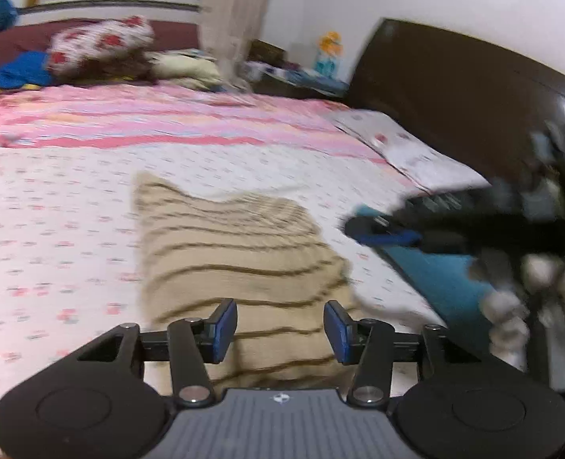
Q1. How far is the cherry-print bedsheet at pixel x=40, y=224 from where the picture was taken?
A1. 27cm

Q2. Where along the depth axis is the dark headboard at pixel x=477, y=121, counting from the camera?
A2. 92cm

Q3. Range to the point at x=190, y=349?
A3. 8cm

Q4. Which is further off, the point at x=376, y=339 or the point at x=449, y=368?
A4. the point at x=376, y=339

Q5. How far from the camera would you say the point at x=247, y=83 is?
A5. 189cm

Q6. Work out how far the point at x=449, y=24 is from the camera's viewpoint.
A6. 102cm

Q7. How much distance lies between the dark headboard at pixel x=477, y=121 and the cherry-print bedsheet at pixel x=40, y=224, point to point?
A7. 131cm

